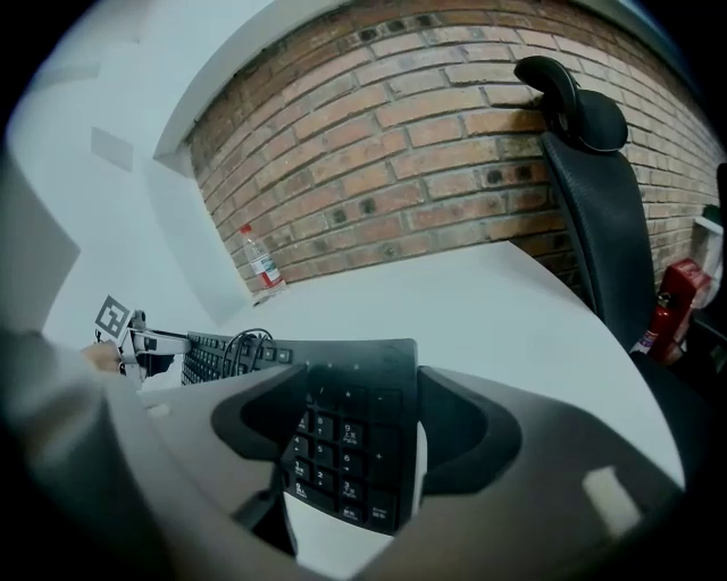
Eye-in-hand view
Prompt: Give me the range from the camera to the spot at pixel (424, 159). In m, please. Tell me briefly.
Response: 0.298 m.

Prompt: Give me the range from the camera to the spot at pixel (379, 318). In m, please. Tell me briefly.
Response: 0.255 m.

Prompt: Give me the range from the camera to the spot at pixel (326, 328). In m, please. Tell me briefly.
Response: 0.276 m.

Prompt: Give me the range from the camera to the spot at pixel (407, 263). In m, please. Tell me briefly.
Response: 0.390 m.

